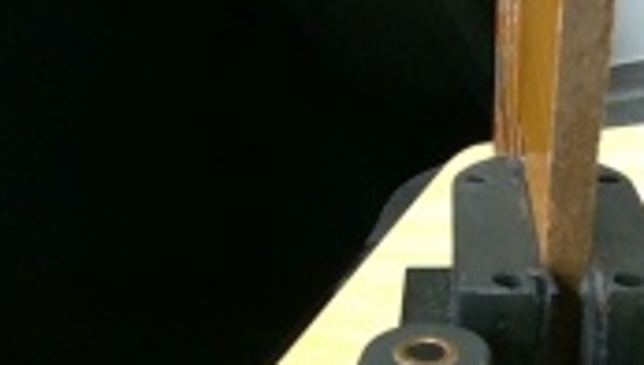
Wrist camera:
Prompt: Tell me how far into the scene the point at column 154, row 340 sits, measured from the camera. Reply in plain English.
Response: Somewhere near 1.49 meters.

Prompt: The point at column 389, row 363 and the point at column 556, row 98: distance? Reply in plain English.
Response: 0.03 meters

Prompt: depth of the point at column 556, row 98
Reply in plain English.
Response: The point at column 556, row 98 sits about 0.07 meters away.

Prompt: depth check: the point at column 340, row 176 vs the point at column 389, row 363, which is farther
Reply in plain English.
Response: It would be the point at column 340, row 176.

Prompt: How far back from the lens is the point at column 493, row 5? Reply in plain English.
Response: That's 1.64 meters.

